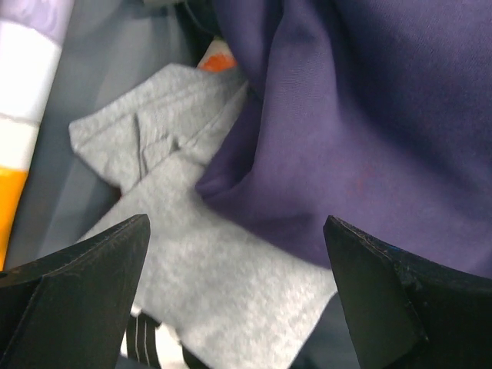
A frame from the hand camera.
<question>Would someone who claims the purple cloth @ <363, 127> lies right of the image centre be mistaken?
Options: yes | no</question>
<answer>no</answer>
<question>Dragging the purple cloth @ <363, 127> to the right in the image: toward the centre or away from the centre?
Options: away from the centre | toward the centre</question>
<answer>away from the centre</answer>
